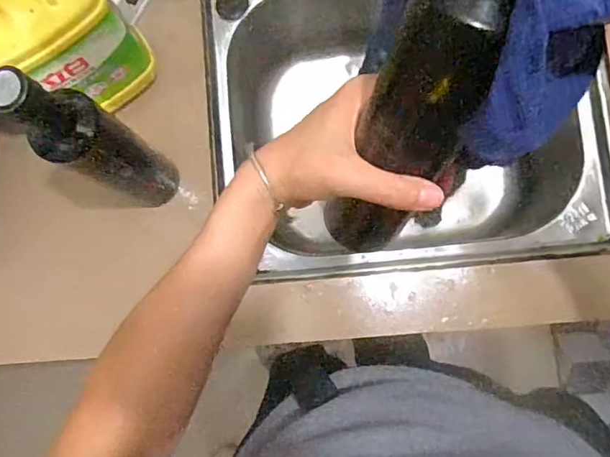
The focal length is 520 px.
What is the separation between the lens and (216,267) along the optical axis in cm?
33.3

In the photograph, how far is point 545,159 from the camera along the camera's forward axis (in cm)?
73.3

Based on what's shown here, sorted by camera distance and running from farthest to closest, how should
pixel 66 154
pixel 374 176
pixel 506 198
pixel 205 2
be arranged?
pixel 506 198 → pixel 205 2 → pixel 66 154 → pixel 374 176

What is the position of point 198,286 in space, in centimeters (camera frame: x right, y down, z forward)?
(-6.8, 3.7, 32.9)

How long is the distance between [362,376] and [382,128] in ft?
0.774

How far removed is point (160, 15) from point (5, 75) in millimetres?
342

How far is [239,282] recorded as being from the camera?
0.347 metres

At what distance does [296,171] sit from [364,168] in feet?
0.138

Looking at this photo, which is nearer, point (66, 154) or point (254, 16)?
point (66, 154)

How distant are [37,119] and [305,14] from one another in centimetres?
41.5

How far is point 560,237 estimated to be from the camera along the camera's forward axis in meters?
0.581

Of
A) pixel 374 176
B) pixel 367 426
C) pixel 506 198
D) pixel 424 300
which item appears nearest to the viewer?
pixel 374 176

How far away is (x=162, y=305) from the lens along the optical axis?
0.328m

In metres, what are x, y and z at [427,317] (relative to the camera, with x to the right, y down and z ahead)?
(0.128, 0.094, 0.556)

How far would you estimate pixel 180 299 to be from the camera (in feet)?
1.075

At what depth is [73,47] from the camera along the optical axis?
0.454 meters

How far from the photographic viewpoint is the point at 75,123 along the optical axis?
1.217ft

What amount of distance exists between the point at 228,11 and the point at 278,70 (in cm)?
9.8

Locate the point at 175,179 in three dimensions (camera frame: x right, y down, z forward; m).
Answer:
(-0.141, -0.054, 0.561)

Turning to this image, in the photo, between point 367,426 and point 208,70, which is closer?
point 367,426

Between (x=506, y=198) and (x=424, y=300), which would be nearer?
(x=424, y=300)

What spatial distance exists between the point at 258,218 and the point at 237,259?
3.0cm

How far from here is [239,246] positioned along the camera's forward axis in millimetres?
340
